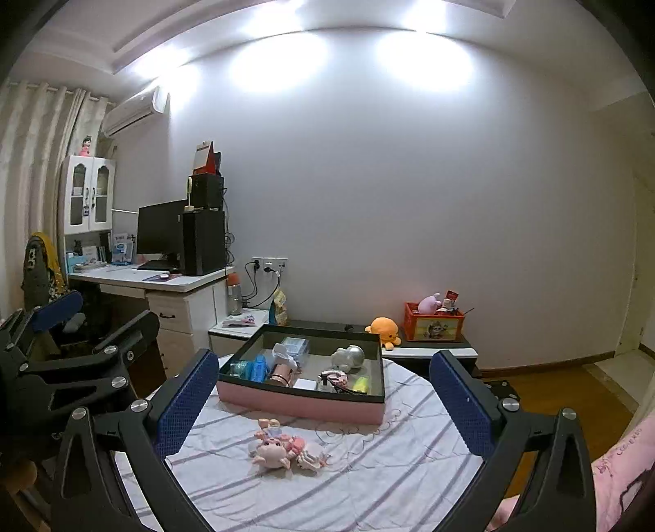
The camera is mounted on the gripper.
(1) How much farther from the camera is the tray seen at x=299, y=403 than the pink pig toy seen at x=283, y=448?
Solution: 0.090m
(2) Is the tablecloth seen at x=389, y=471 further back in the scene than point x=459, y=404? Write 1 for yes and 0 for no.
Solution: 1
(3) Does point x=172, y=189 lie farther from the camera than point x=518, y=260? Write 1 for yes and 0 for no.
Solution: 1
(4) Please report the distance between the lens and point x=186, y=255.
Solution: 1.258m
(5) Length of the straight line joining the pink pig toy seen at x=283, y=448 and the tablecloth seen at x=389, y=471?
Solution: 0.140m
